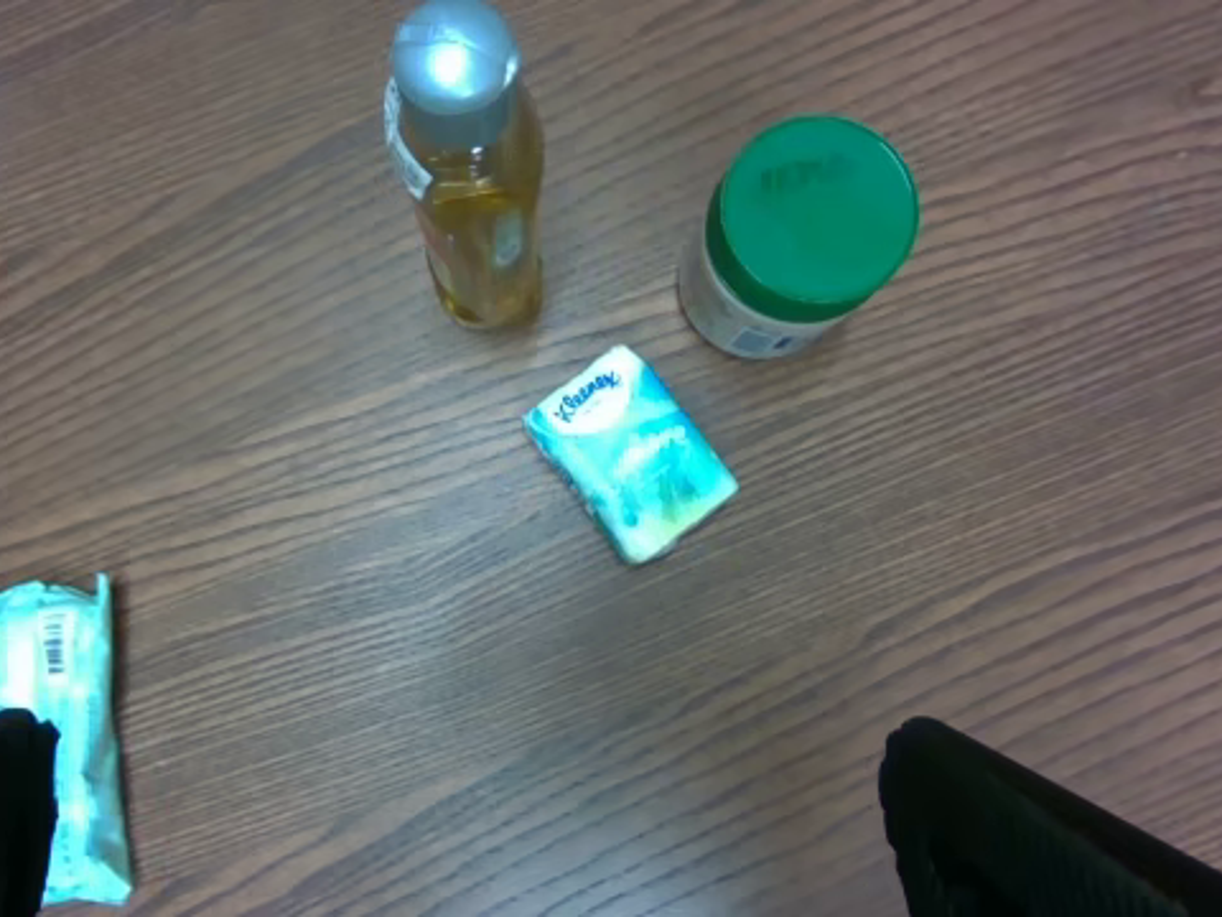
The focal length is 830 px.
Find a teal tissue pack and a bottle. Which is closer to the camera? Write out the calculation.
Teal tissue pack: pixel (617, 436), depth ~ 32.1 cm
Bottle: pixel (459, 110), depth ~ 20.3 cm
Depths: 20.3 < 32.1
Answer: bottle
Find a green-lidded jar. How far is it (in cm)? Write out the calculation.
Pixel: (805, 243)
Edges: (698, 332), (887, 143)
Size in pixels = sqrt((887 - 698)**2 + (332 - 143)**2) = 267 px
Physical size ~ 9.3 cm
Distance from the camera = focal length * physical size / size in pixels = 830 * 9.3 / 267 = 28.9 cm
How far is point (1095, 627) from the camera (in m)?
0.33
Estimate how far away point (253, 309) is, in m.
0.36
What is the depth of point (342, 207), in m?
0.37
